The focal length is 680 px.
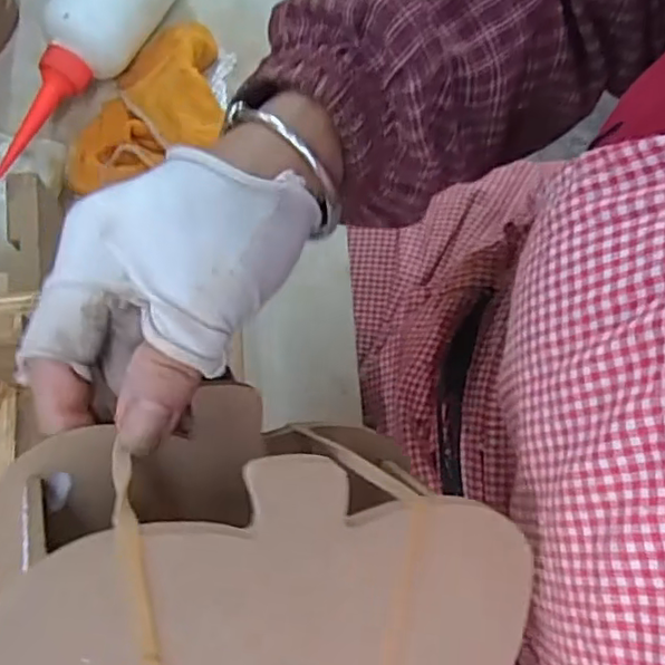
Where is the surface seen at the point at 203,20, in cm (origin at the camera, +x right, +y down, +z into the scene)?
(-8.6, -20.5, 44.7)

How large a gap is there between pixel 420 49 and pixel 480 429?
0.168 meters

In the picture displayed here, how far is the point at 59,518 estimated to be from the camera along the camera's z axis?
0.679 feet

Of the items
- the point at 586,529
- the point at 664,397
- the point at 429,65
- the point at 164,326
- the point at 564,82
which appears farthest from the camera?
the point at 564,82

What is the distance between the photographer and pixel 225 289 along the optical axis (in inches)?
7.93

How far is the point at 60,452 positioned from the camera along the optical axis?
207 mm

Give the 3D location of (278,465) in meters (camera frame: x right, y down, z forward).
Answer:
(-0.013, 0.033, 0.164)

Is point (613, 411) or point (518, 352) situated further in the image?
point (518, 352)

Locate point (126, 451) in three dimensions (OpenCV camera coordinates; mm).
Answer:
(-63, 36, 201)

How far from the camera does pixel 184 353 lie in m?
0.203

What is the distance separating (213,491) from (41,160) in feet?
0.895

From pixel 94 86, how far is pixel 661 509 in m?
0.392

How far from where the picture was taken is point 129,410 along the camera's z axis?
0.670 feet

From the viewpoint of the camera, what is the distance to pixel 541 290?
0.204 meters

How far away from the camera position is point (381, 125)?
0.240 meters

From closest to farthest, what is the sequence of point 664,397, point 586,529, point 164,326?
1. point 664,397
2. point 586,529
3. point 164,326

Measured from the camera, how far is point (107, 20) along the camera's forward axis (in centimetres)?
39.0

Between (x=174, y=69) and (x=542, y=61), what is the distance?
227 millimetres

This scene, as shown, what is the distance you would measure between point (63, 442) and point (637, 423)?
0.536ft

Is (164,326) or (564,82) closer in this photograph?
(164,326)

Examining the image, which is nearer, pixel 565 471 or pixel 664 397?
pixel 664 397

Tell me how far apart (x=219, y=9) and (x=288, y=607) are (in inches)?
15.79

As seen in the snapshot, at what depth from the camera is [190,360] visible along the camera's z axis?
20.4 cm
